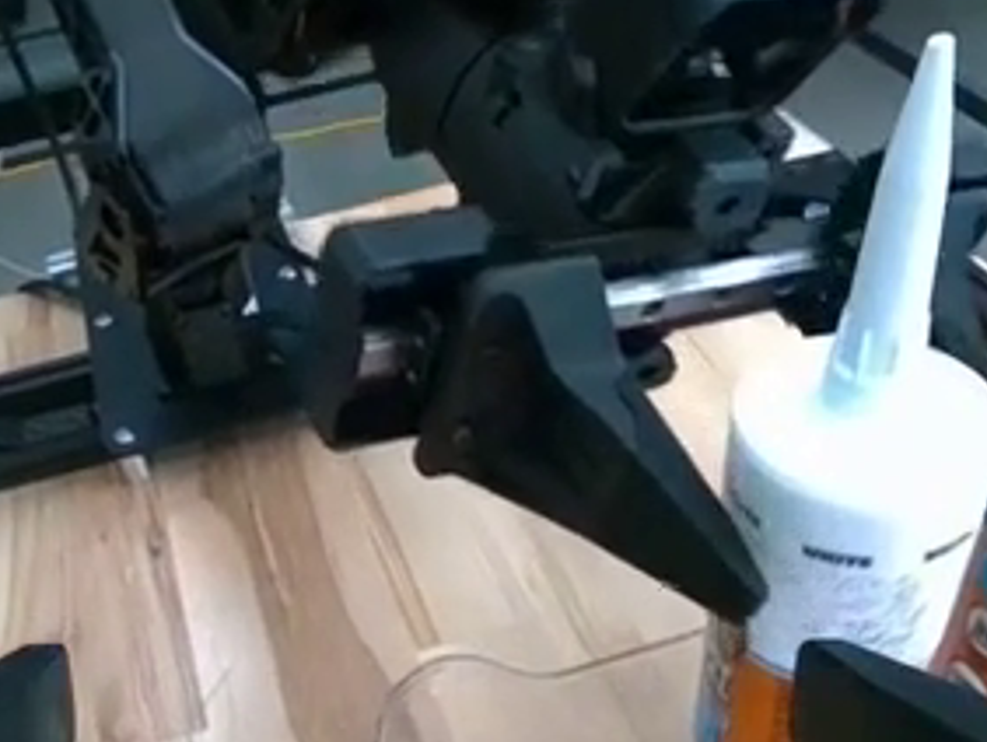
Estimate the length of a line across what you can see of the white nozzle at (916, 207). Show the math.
True span ~ 5.7 cm
Edges: (865, 395), (955, 68)
Span in the image = sqrt((955 - 865)**2 + (395 - 68)**2) = 339 px
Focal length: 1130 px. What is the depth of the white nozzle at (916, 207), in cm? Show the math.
Depth = focal length * true span / span in the image = 1130 * 5.7 / 339 = 19.0 cm
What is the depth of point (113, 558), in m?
0.53
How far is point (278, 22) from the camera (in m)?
0.32
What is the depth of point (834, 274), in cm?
26.9
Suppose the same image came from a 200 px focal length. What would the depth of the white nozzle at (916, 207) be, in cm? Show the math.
Depth = focal length * true span / span in the image = 200 * 5.7 / 339 = 3.4 cm
